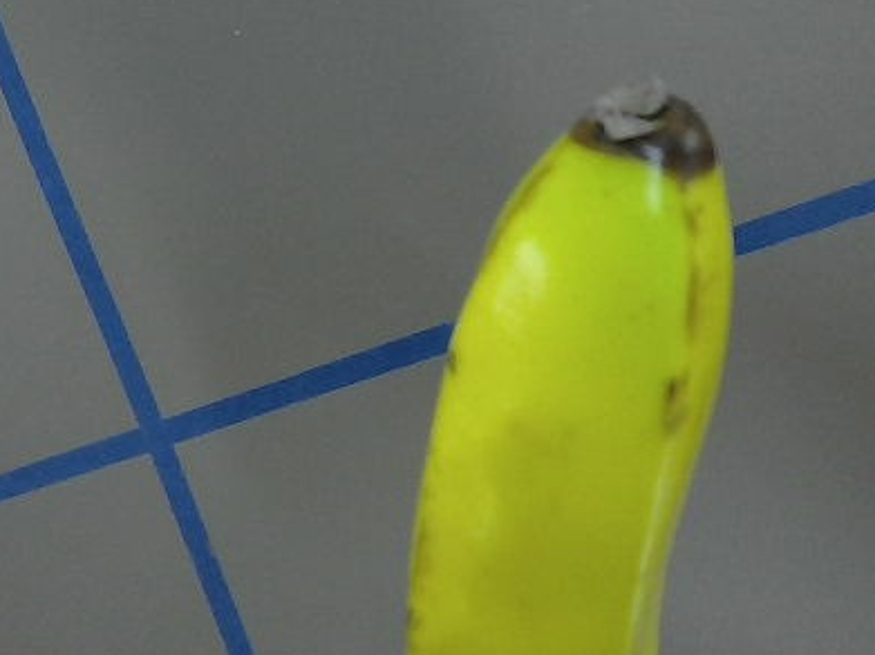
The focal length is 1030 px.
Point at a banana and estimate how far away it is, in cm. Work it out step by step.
Position in the image: (591, 329)
Endpoints: (444, 380), (702, 434)
Apparent size = sqrt((702 - 444)^2 + (434 - 380)^2) = 264 px
Real size ≈ 3.2 cm
Depth = focal length * real size / apparent size = 1030 * 3.2 / 264 = 12.5 cm
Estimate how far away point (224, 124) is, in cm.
36.8
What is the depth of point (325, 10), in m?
0.36
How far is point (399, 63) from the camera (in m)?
0.35
